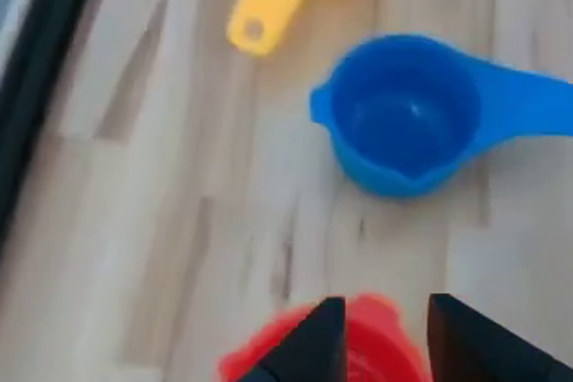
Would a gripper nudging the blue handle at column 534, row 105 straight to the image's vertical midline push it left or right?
left
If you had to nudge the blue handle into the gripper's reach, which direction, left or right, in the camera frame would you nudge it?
left
